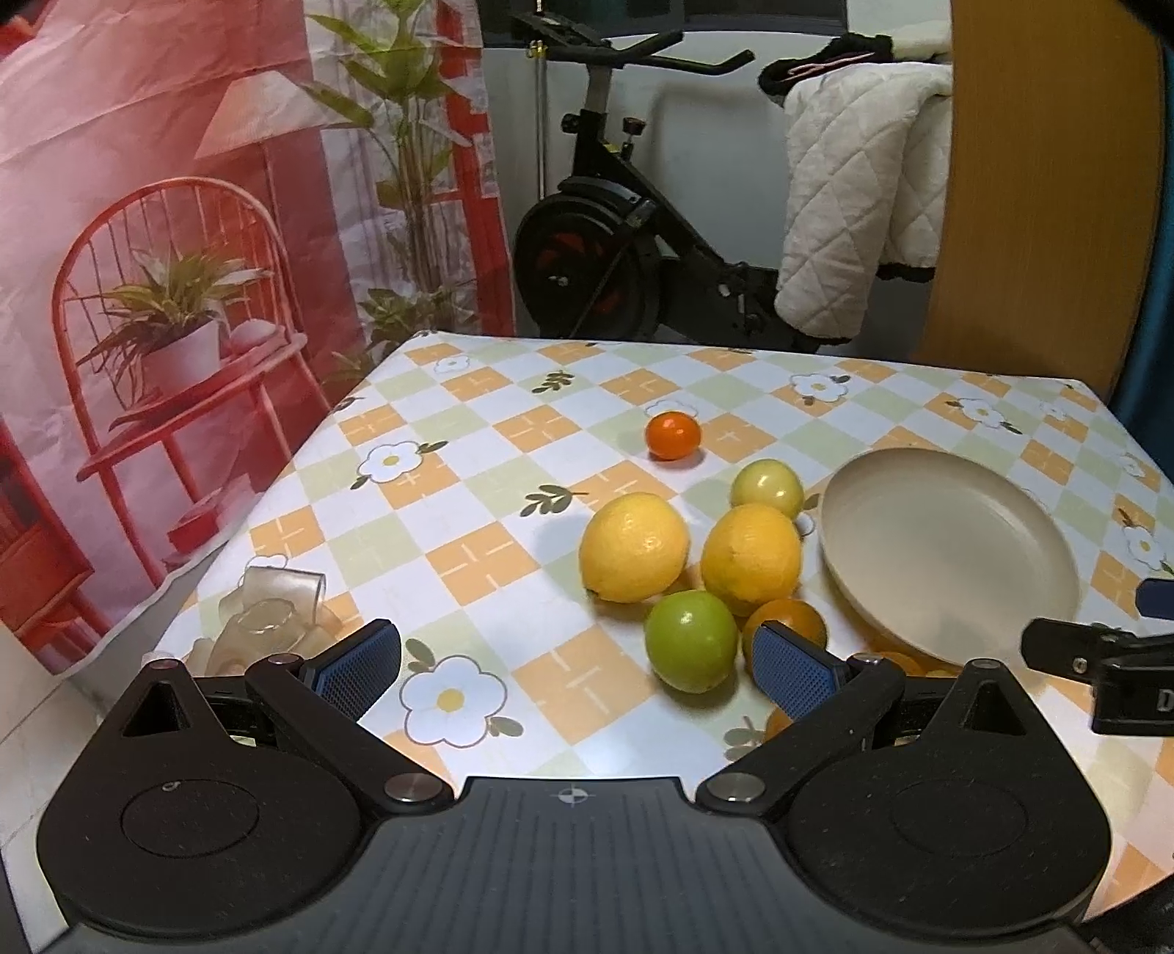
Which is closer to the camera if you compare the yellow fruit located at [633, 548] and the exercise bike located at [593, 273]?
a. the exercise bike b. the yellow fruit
b. the yellow fruit
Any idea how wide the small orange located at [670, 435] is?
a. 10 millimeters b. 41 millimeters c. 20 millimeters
b. 41 millimeters
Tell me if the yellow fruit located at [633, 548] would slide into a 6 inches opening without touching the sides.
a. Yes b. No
a. Yes
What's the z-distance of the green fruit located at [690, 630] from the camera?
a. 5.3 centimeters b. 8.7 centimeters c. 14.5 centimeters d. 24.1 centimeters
d. 24.1 centimeters
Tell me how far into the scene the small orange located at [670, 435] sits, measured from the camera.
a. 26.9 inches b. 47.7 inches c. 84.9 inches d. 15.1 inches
d. 15.1 inches
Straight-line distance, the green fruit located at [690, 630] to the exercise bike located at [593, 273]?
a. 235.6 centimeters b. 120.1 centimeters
b. 120.1 centimeters
